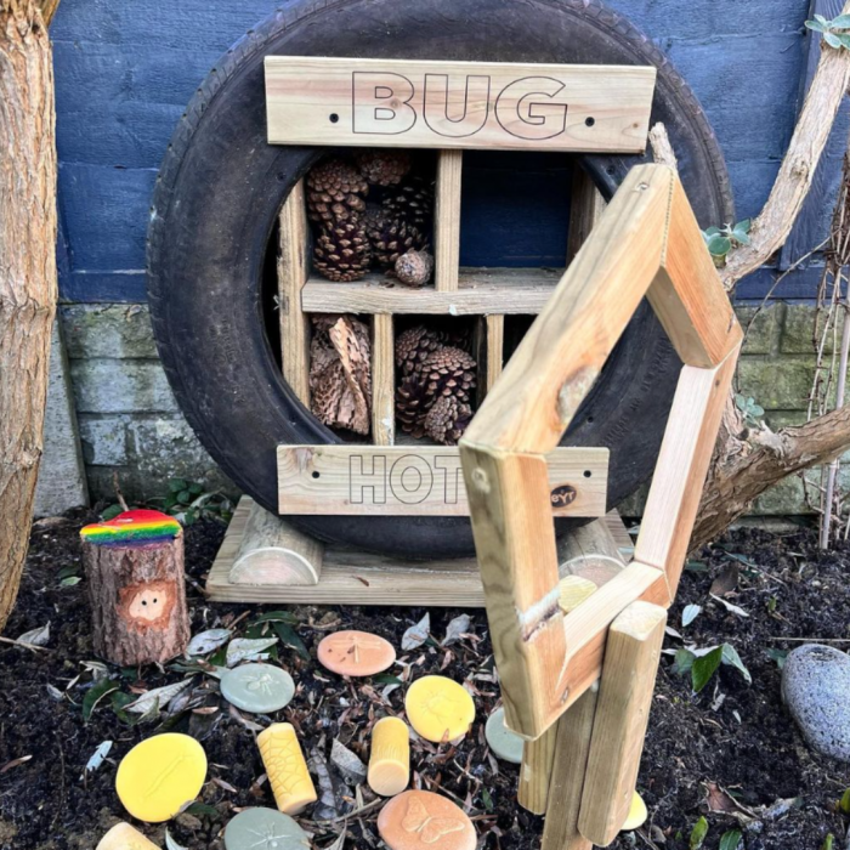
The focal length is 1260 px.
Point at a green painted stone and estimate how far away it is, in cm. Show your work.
Location: (265, 832)
Edges: (225, 828), (306, 834)
Apparent span = sqrt((306 - 225)^2 + (834 - 828)^2) = 81 px
Actual span: about 6.7 cm
Distance from the camera = focal length * actual span / apparent span = 1260 * 6.7 / 81 = 104.2 cm
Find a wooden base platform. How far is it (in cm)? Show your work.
Location: (360, 577)
Edges: (210, 577), (629, 544)
Apparent span = sqrt((629 - 210)^2 + (577 - 544)^2) = 420 px
Actual span: about 43.8 cm
Distance from the camera = focal length * actual span / apparent span = 1260 * 43.8 / 420 = 131.4 cm
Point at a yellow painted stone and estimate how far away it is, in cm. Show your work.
Location: (160, 776)
Edges: (125, 808), (198, 743)
Apparent span = sqrt((198 - 125)^2 + (808 - 743)^2) = 98 px
Actual span: about 8.3 cm
Distance from the camera = focal length * actual span / apparent span = 1260 * 8.3 / 98 = 106.7 cm
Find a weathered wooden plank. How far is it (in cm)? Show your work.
Location: (455, 103)
Edges: (266, 100), (649, 111)
Apparent span = sqrt((649 - 266)^2 + (111 - 100)^2) = 383 px
Actual span: about 35.8 cm
Distance from the camera = focal length * actual span / apparent span = 1260 * 35.8 / 383 = 117.8 cm
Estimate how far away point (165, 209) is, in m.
1.196
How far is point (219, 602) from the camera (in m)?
1.310
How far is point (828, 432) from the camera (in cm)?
121.6
